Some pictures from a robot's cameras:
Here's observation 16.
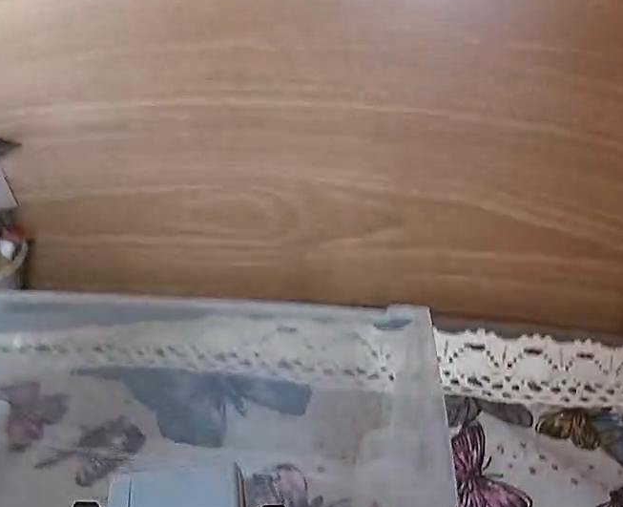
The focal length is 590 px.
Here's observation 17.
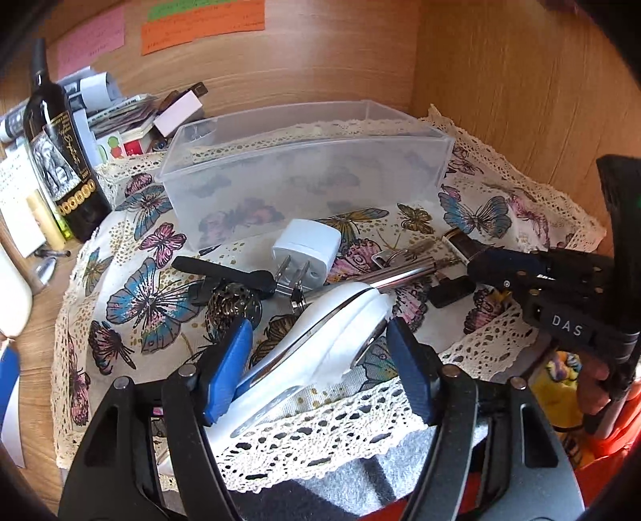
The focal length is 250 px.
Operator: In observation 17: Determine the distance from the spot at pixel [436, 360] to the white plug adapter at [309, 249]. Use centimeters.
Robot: They're about 9.2cm apart.
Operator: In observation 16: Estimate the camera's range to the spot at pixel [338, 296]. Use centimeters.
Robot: The depth is 37.0cm.
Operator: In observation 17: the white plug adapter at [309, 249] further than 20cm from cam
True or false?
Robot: False
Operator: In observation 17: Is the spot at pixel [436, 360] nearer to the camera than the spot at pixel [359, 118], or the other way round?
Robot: The spot at pixel [436, 360].
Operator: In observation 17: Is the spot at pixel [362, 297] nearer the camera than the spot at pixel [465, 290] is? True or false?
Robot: True
